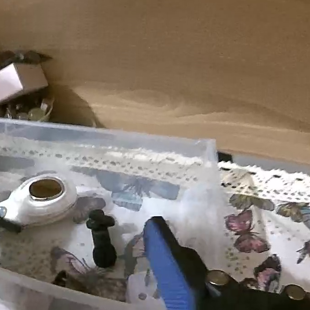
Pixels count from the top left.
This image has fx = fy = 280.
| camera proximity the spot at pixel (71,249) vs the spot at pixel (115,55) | The spot at pixel (71,249). |
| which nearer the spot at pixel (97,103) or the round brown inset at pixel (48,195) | The round brown inset at pixel (48,195). |
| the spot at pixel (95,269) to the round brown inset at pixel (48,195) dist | 76 millimeters. |
